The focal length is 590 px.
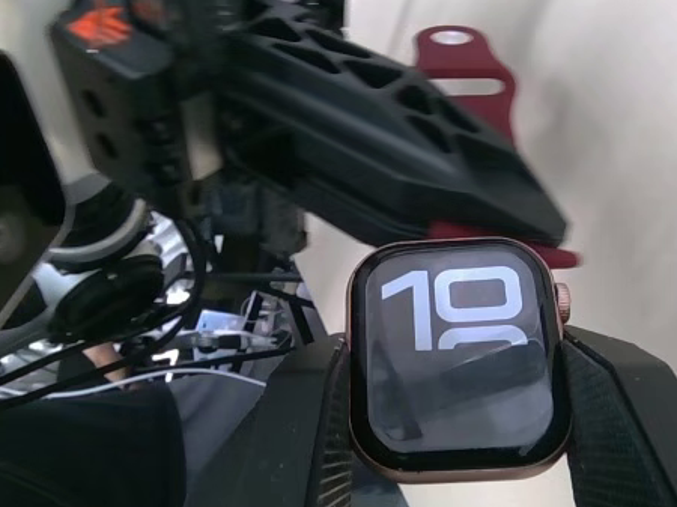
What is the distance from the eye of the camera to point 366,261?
0.342 feet

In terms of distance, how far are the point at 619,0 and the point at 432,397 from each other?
4.86 inches

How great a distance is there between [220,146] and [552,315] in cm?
7.4

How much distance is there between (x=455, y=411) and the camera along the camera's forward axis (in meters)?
0.09

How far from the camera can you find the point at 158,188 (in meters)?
0.12

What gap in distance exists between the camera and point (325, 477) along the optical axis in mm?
65

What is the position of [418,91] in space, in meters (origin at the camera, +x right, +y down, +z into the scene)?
(0.015, -0.030, 0.111)

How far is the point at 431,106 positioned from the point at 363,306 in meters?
0.04

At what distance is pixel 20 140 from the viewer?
104 millimetres

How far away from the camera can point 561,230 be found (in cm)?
10.9

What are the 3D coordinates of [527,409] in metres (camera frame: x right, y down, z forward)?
(0.029, 0.024, 0.087)

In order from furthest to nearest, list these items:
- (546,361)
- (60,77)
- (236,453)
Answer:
(60,77)
(546,361)
(236,453)

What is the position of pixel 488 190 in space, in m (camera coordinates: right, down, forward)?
(0.027, -0.011, 0.105)

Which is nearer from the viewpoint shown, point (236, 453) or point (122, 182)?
point (236, 453)

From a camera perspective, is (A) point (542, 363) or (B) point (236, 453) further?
(A) point (542, 363)

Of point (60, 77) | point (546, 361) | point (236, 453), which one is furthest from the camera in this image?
point (60, 77)

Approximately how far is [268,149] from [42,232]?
4.4 centimetres

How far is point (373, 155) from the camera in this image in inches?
4.13

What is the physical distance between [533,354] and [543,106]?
0.11 metres

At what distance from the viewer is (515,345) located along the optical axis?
0.09m

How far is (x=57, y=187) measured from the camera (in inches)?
4.46

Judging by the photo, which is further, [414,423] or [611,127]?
[611,127]

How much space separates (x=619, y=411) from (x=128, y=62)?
9.8cm
